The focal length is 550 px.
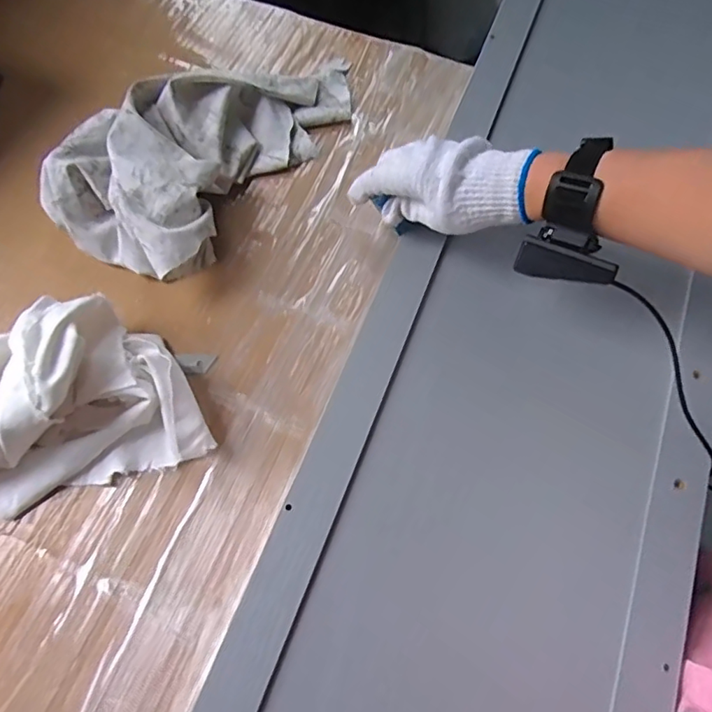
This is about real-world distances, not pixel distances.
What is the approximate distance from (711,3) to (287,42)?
19.98 inches

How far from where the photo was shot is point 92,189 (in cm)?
48.3

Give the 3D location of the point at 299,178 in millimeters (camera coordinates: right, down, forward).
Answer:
(-57, -178, 550)

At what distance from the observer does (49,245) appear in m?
0.518

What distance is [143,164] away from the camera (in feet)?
1.557

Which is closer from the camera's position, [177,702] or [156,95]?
[177,702]

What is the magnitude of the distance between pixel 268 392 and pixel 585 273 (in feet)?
0.864

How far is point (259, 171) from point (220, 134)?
4.8 centimetres

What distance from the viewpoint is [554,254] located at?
1.330 feet

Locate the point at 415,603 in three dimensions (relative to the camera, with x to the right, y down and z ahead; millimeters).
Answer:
(65, 272, 600)

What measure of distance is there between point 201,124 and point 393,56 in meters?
0.242

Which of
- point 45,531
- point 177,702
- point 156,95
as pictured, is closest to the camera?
point 177,702

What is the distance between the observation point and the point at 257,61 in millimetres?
604

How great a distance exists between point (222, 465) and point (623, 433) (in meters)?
0.402

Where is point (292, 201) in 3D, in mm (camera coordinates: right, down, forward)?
(-63, -153, 540)

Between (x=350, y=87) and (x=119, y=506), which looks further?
(x=350, y=87)

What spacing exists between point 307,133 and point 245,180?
0.268 feet

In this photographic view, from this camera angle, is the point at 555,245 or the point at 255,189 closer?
the point at 555,245

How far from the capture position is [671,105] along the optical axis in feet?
2.258

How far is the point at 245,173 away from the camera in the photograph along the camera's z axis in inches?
21.39

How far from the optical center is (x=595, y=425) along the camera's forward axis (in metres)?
0.569

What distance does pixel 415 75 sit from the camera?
60.6 cm

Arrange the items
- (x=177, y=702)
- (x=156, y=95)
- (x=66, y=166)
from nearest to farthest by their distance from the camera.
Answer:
1. (x=177, y=702)
2. (x=66, y=166)
3. (x=156, y=95)
